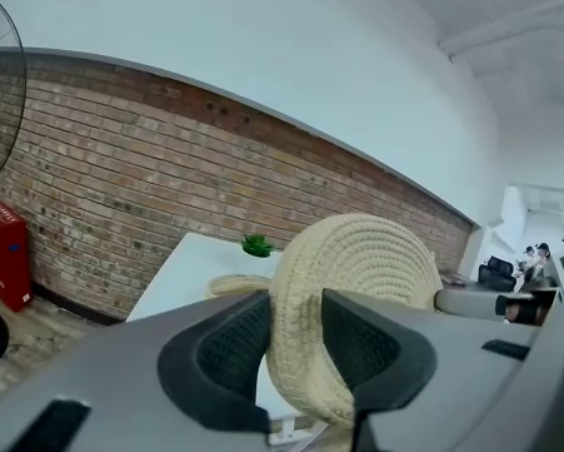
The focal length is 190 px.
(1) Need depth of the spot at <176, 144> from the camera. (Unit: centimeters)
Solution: Close to 79.5 cm.
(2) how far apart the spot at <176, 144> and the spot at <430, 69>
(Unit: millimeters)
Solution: roughly 1880 mm
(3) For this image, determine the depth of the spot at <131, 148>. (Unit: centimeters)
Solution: It's about 73.5 cm away.
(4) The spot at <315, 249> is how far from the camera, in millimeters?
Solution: Its depth is about 125 mm.
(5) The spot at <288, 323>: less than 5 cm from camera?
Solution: No
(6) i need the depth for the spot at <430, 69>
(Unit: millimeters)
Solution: About 923 mm.
